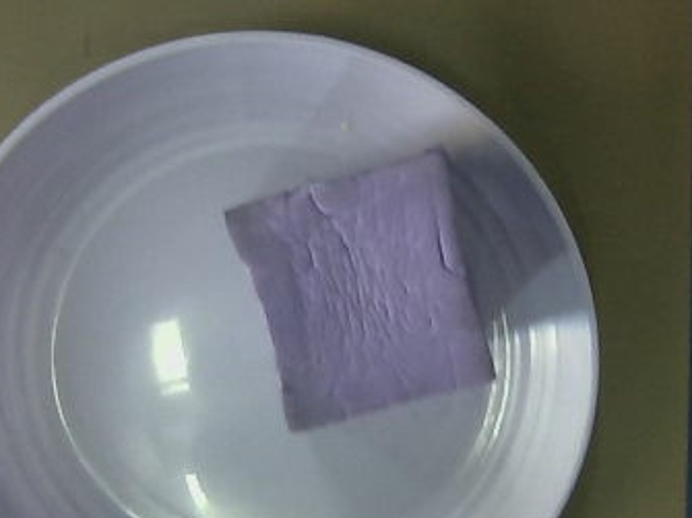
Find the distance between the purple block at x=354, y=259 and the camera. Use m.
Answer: about 0.244 meters
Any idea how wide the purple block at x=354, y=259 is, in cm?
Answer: about 5.2 centimeters
